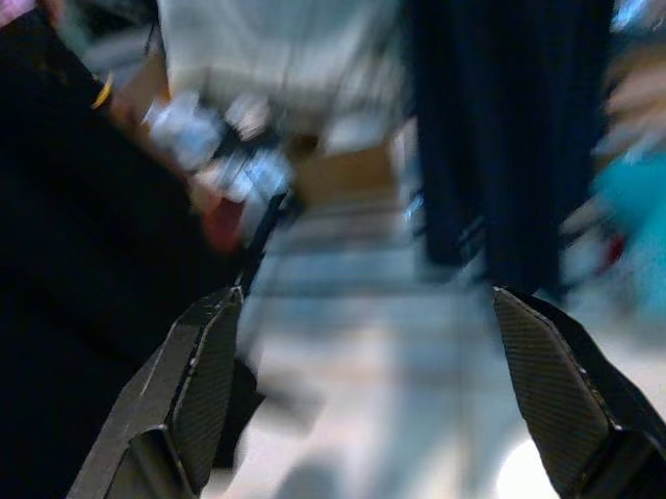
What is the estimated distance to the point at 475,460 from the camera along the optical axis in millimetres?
721

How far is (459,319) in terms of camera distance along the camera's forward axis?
0.837 meters

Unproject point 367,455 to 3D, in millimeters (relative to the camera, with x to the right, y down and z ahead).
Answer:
(62, 392, 765)

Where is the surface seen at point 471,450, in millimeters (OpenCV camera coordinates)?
(241, 365, 730)

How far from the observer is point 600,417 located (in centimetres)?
6.7

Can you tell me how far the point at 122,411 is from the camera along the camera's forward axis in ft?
0.230

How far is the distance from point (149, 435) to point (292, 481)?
0.814 m

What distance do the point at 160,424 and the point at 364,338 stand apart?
822 mm

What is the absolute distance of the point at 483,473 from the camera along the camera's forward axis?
707 millimetres

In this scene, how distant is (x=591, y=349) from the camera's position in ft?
0.255

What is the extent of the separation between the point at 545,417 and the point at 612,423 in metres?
0.022

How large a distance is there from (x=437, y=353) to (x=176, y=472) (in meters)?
0.800

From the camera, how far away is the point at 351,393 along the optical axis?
81.8 cm

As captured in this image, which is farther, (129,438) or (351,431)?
(351,431)

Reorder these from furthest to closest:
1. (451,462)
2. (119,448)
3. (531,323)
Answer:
(451,462), (531,323), (119,448)

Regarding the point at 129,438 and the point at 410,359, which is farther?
the point at 410,359

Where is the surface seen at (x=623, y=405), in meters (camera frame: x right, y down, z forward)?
(0.047, 0.027, 0.068)

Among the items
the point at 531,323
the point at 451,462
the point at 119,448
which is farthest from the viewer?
the point at 451,462

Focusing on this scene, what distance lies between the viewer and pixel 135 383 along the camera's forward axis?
0.250 feet

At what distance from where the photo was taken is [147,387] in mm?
73

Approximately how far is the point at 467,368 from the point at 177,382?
2.622 feet

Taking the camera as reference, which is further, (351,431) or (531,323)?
(351,431)

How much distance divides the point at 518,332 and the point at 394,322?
78.6 centimetres
